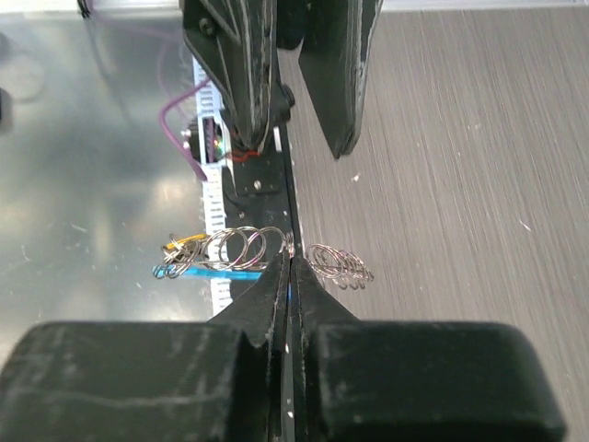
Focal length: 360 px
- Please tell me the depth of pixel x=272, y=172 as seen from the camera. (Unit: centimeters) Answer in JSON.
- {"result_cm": 55.8}
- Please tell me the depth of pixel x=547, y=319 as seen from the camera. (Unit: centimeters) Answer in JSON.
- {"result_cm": 55.7}
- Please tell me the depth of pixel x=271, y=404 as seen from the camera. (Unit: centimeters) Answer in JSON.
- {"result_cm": 6.8}
